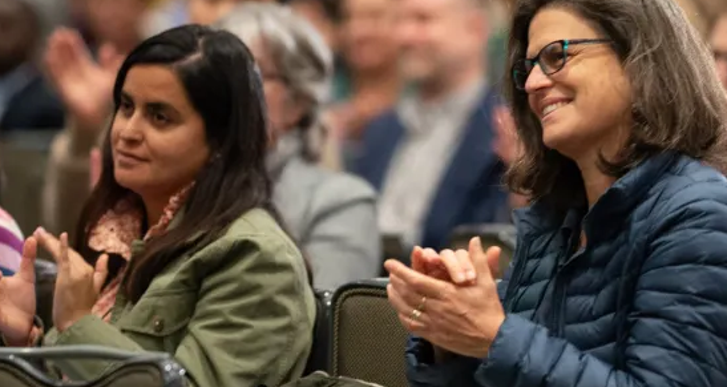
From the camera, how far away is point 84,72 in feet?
35.9

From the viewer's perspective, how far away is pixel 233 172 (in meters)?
6.73

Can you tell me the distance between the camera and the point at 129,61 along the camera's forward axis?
6.86m

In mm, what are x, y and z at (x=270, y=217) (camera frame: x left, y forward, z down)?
(178, 6686, 46)

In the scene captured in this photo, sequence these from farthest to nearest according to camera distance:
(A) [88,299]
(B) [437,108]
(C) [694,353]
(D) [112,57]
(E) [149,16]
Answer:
(E) [149,16]
(B) [437,108]
(D) [112,57]
(A) [88,299]
(C) [694,353]

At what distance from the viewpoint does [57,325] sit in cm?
636

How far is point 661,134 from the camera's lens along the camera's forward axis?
5.30 m

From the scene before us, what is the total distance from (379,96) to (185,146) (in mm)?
7644

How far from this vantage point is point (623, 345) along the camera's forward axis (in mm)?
5211

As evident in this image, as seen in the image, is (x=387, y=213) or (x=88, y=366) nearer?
(x=88, y=366)

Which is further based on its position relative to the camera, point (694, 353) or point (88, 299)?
point (88, 299)

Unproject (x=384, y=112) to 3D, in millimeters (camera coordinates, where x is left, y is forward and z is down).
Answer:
(-81, 13387, -311)

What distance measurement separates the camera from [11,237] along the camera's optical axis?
281 inches

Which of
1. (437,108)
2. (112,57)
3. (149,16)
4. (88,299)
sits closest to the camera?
(88,299)

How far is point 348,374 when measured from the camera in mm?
6511

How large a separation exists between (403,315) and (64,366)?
0.73 m

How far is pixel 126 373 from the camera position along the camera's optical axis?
5.25 meters

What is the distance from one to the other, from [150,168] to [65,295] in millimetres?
489

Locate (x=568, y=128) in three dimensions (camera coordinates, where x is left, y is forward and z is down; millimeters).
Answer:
(-316, 5398, -101)

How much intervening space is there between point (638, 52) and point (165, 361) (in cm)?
86

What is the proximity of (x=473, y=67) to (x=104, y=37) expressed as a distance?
16.3 feet

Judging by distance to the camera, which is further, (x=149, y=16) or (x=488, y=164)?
(x=149, y=16)

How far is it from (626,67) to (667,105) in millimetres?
94
